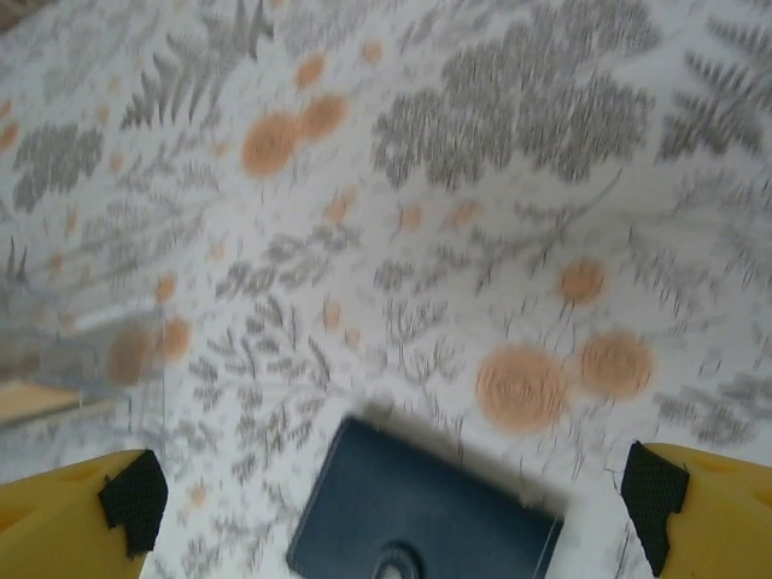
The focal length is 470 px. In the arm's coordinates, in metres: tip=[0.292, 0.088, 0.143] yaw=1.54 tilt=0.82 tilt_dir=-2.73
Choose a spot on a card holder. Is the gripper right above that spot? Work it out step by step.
Card holder: at (392, 513)
Where the gripper would land: (516, 445)
Offset right in the picture ≈ -0.052 m
Offset up in the picture ≈ -0.028 m
Picture right, in the arm's axes = (cos(yaw), sin(yaw)) = (cos(1.54), sin(1.54)) = (0.031, 1.000)
Picture up, in the arm's axes = (-sin(yaw), cos(yaw)) = (-1.000, 0.031)
Move = offset right × picture right + offset up × picture up = -0.052 × (0.031, 1.000) + (-0.028) × (-1.000, 0.031) = (0.026, -0.053) m
Goal = tip + move = (0.292, 0.088) + (0.026, -0.053) = (0.318, 0.035) m
Distance to move = √(0.026² + (-0.053)²) = 0.059 m
Lined up (within 0.02 m)? 0.059 ≥ 0.02, so no
